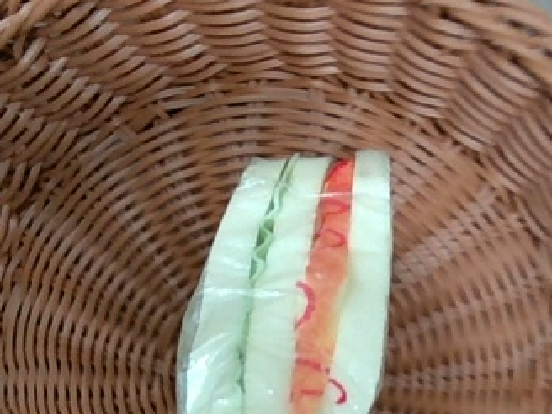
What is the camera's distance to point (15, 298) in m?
0.258

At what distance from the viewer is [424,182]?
0.769ft

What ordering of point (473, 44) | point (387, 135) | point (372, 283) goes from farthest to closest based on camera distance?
point (387, 135), point (473, 44), point (372, 283)

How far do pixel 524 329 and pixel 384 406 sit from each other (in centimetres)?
6.0

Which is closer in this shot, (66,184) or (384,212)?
(384,212)

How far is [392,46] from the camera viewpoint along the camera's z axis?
0.695 feet

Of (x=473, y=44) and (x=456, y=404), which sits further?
(x=456, y=404)

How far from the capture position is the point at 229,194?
0.241 metres

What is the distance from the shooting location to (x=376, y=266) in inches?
6.76

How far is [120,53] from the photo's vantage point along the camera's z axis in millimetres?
224

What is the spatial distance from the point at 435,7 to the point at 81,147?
135mm

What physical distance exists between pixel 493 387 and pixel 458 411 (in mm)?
16

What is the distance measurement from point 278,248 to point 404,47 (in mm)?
80

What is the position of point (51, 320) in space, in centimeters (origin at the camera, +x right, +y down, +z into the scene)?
(-8.7, 4.4, 25.6)

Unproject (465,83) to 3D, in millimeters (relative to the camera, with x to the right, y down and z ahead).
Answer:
(60, -39, 210)

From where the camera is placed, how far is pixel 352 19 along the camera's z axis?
208 mm

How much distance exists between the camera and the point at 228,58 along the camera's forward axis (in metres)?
0.232

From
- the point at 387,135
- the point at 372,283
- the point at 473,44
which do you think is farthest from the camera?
the point at 387,135

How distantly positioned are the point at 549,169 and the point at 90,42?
0.501 feet

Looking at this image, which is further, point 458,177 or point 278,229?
point 458,177

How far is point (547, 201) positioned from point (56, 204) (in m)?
0.178

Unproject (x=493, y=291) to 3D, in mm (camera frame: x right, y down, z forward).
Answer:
(80, 31, 233)

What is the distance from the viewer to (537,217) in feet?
0.738
